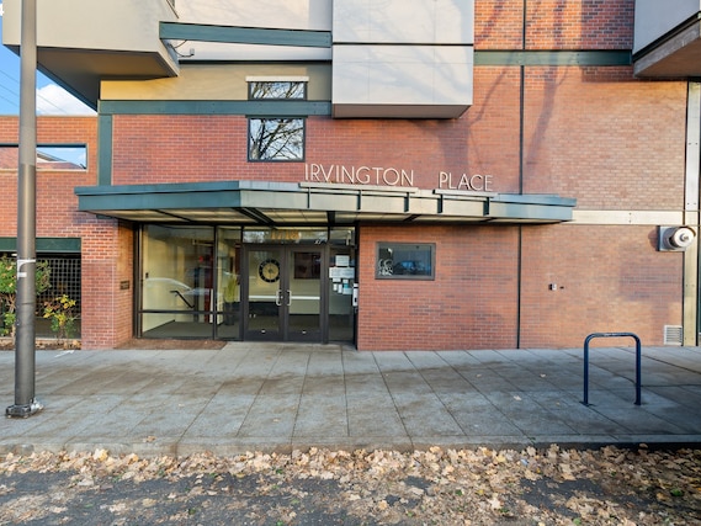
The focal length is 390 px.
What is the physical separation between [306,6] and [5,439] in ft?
31.1

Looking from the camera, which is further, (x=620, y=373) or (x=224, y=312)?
(x=224, y=312)

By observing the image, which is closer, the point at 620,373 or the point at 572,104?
the point at 620,373

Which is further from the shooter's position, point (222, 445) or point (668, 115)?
point (668, 115)

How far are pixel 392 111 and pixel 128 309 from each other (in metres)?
7.81

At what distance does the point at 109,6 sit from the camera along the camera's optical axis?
770 centimetres

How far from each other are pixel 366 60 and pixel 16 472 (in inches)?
338

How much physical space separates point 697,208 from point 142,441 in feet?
38.3

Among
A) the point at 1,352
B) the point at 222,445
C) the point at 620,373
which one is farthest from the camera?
the point at 1,352

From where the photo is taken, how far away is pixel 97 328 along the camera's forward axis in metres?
8.73

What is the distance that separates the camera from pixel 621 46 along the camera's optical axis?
8.93 m

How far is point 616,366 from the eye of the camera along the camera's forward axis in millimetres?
7492

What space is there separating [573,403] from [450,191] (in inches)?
154

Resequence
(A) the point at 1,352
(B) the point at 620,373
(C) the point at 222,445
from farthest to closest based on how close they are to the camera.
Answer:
(A) the point at 1,352
(B) the point at 620,373
(C) the point at 222,445

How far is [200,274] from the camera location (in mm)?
9819

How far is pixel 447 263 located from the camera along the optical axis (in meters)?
8.93

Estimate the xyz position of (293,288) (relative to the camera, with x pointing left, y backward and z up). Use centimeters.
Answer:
(139, -950, -63)

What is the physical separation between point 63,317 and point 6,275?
1544 millimetres

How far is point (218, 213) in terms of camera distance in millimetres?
7859

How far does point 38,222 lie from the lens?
28.6 ft

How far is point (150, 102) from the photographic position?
8.82m

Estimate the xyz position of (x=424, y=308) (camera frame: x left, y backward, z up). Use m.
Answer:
(-1.67, -8.90, -1.03)

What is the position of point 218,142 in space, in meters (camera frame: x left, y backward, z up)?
(3.01, -8.84, 2.75)
